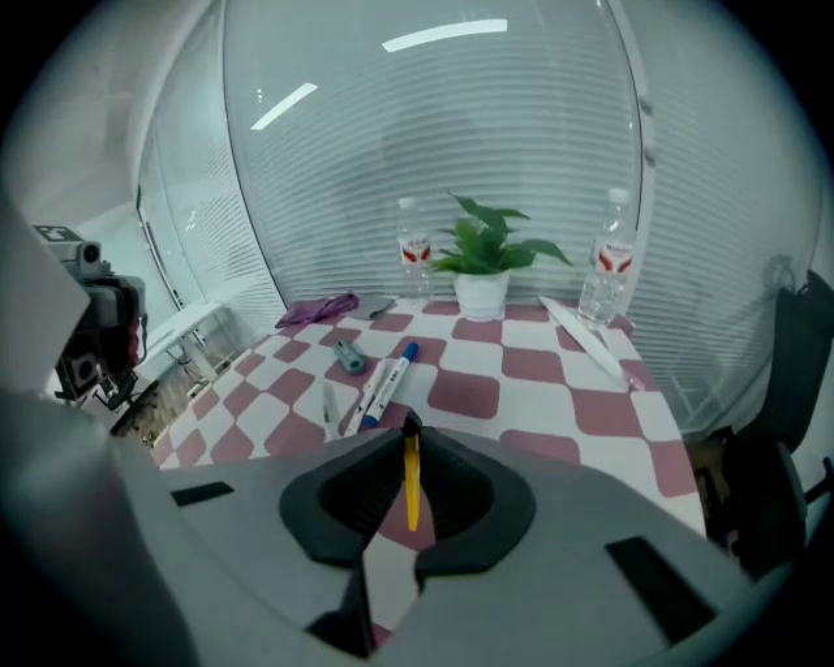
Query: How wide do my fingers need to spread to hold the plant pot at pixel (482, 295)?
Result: 3.2 inches
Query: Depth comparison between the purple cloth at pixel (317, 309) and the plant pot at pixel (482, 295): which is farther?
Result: the purple cloth
